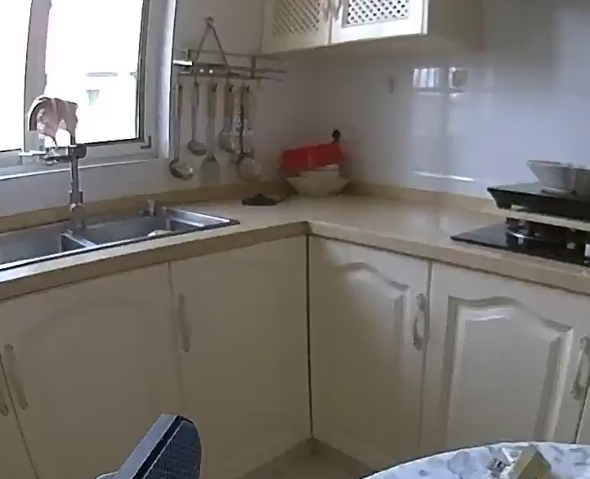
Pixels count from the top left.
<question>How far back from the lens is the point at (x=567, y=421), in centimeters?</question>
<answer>Looks like 95.1 cm.</answer>
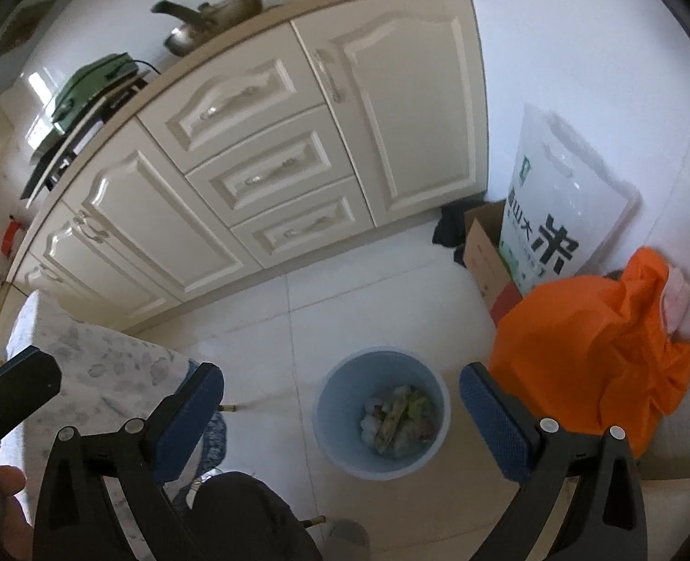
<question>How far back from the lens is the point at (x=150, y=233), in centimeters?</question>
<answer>Looks like 72.8 cm.</answer>
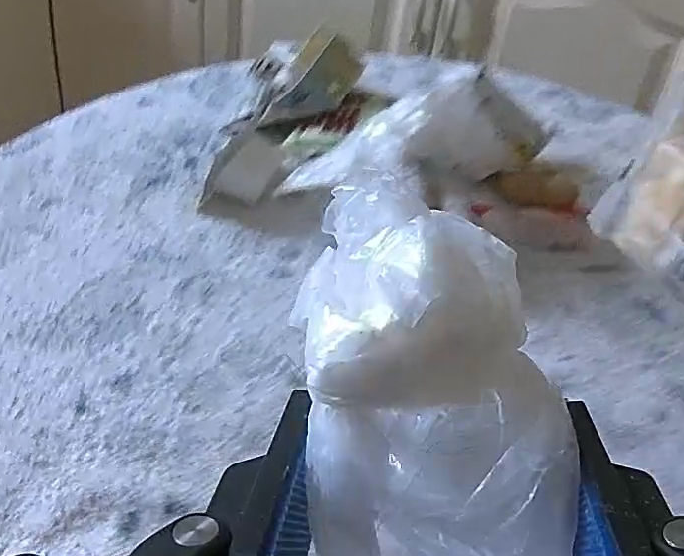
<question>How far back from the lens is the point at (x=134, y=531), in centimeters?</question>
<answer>Looks like 17.2 cm.</answer>
